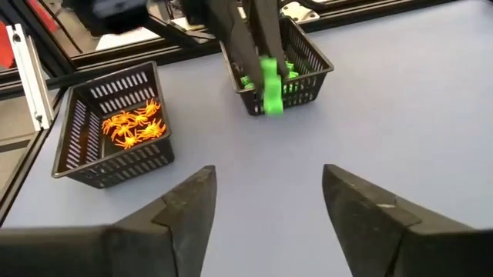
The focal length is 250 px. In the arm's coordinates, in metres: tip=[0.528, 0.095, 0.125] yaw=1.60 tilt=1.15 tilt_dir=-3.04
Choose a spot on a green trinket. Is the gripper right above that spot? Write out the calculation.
Green trinket: at (271, 91)
Spot straight below the gripper: (284, 269)
Gap right in the image ≈ 0.006 m, after correcting for the viewing angle (in raw pixels, the point is left of the landing spot)
Gap up in the image ≈ 0.067 m
Image right, in the arm's axes = (cos(yaw), sin(yaw)) = (cos(1.60), sin(1.60)) = (-0.029, 1.000)
Image up, in the arm's axes = (-sin(yaw), cos(yaw)) = (-1.000, -0.029)
Move = gap right × image right + gap up × image up = 0.006 × (-0.029, 1.000) + 0.067 × (-1.000, -0.029) = (-0.067, 0.004) m
Goal = tip + move = (0.528, 0.095) + (-0.067, 0.004) = (0.461, 0.099) m
Distance to move = √((-0.067)² + 0.004²) = 0.067 m
Lined up (within 0.02 m)? 0.067 ≥ 0.02, so no
